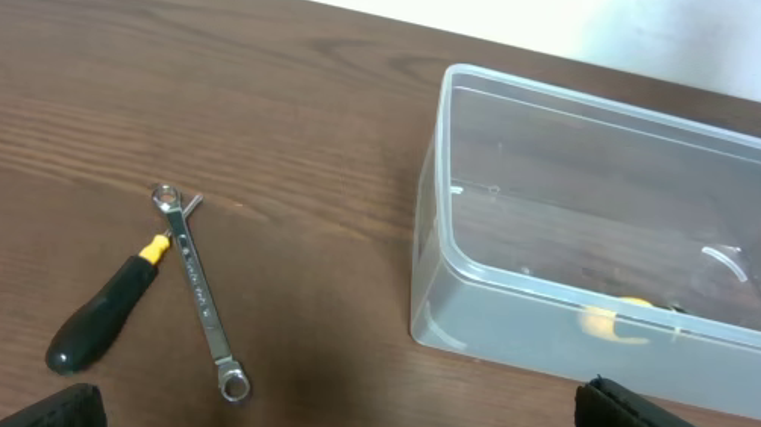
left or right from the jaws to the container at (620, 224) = right
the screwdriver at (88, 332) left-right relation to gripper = left
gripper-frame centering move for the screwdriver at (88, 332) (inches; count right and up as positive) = [-5, -4]
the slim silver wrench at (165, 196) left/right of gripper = left
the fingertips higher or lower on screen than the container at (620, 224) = lower
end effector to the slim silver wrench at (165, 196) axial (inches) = 10
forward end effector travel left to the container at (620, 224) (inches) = 12
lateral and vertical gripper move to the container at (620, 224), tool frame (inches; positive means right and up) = [9, -4]
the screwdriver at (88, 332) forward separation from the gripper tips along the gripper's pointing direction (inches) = 6
